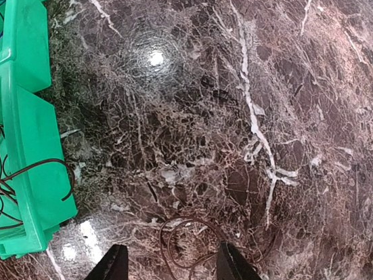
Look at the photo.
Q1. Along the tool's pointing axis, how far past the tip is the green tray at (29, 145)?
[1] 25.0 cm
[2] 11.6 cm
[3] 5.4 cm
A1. 3

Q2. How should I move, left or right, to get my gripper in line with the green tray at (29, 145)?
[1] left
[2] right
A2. 1

